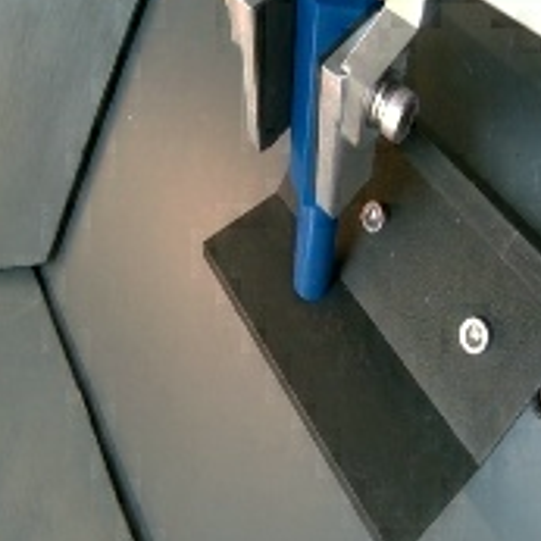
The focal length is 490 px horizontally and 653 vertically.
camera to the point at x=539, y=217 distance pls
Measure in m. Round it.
0.16 m.
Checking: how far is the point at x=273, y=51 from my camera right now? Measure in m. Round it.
0.13 m.
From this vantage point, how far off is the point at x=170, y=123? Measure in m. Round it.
0.29 m.
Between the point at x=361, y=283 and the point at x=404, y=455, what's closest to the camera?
The point at x=404, y=455.
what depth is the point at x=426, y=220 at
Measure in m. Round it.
0.18 m.
